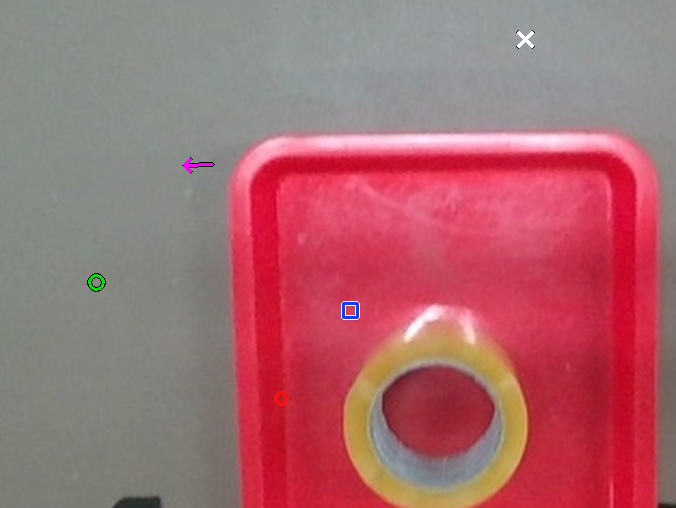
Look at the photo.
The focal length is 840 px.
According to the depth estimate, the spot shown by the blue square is 558mm from the camera.
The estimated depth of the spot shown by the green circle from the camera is 582mm.
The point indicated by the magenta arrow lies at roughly 563mm from the camera.
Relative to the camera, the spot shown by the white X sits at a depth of 517mm.
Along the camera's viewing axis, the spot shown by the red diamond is 569mm out.
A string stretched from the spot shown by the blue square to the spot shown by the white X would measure 209mm.
